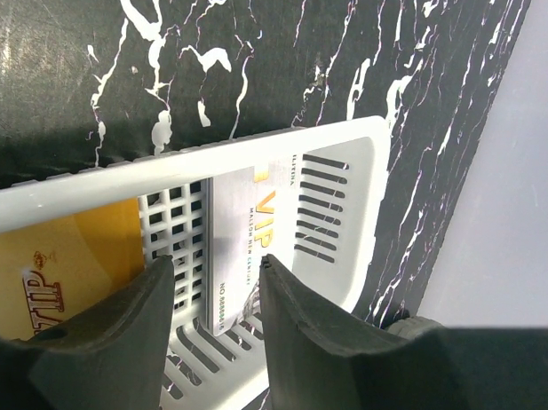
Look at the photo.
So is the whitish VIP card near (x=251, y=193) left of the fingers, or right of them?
Right
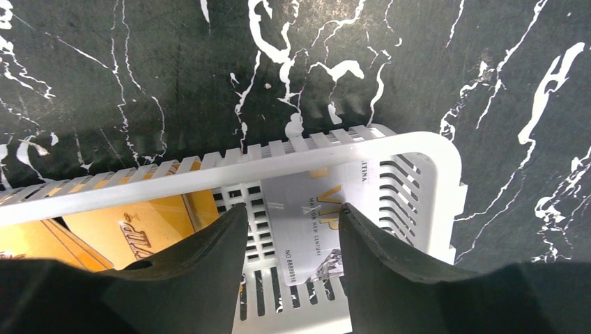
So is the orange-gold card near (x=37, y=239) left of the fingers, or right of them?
Left
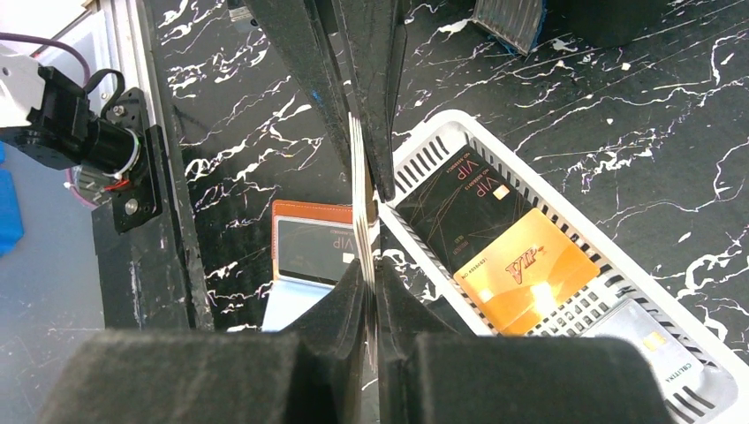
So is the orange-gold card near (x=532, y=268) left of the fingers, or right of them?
Right
